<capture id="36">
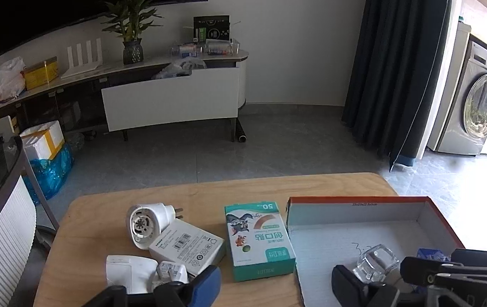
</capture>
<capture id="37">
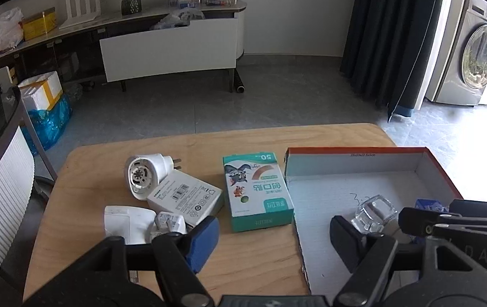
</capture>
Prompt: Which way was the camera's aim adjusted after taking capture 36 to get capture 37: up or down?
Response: down

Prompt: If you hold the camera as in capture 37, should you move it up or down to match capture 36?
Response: up

